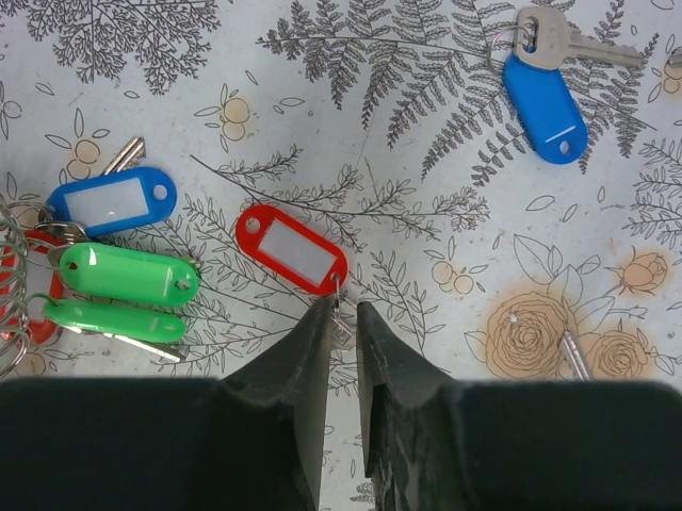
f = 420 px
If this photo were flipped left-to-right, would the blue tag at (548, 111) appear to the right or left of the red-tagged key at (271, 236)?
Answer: left
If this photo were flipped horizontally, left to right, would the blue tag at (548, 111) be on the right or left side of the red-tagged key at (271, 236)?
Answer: left
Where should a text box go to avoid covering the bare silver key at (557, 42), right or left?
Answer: left
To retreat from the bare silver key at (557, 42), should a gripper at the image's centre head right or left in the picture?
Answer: left
